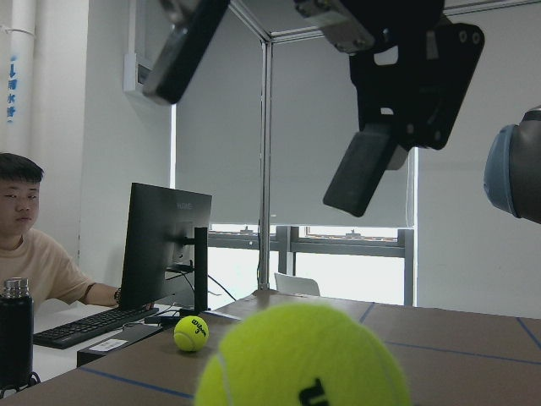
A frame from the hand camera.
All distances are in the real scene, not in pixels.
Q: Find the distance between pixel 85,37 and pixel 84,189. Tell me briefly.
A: Roughly 0.84 m.
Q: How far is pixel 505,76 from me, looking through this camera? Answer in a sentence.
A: The depth is 2.16 m.
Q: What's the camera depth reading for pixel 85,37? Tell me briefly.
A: Roughly 2.17 m.
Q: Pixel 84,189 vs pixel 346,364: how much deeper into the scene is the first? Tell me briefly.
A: By about 2.00 m.
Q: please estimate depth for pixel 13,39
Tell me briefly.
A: Somewhere near 2.16 m.
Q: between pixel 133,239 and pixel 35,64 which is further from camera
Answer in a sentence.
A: Pixel 35,64 is further away.
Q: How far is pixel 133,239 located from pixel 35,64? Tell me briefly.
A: Roughly 1.89 m.
